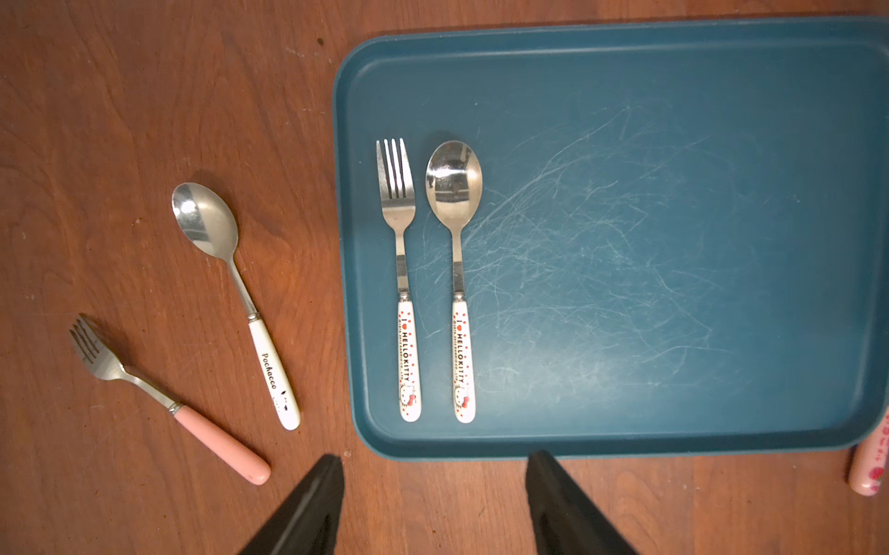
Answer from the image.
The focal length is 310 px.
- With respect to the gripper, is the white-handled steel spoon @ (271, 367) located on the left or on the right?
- Left.
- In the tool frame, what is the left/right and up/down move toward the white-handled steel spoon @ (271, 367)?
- 119 millimetres to the left; 63 millimetres down.
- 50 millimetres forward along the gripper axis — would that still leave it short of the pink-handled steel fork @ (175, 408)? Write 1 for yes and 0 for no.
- 1
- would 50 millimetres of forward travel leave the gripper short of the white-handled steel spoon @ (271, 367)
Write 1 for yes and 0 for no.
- 1
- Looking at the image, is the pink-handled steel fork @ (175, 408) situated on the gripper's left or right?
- Left.
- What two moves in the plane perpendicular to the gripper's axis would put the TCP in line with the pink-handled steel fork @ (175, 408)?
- 194 millimetres to the left; 93 millimetres down.
